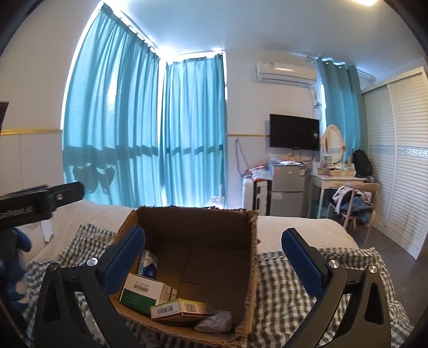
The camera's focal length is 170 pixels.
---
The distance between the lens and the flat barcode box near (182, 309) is 19 cm.
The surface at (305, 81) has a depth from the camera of 172 cm.
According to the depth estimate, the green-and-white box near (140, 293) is 24 cm from the camera.
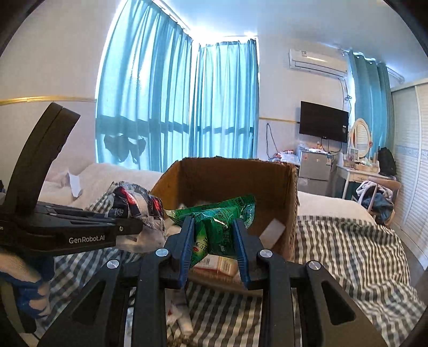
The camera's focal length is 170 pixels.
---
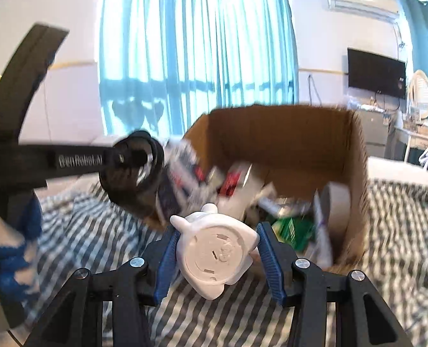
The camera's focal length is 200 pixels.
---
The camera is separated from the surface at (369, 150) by 135 cm.
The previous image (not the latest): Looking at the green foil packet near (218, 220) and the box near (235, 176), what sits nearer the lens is the green foil packet.
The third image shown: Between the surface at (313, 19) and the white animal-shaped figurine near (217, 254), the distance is 237 cm.
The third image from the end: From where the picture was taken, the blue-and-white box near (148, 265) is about 33 cm away.
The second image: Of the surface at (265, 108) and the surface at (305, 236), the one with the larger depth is the surface at (265, 108).
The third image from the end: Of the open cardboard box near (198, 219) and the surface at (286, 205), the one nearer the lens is the open cardboard box near (198, 219).
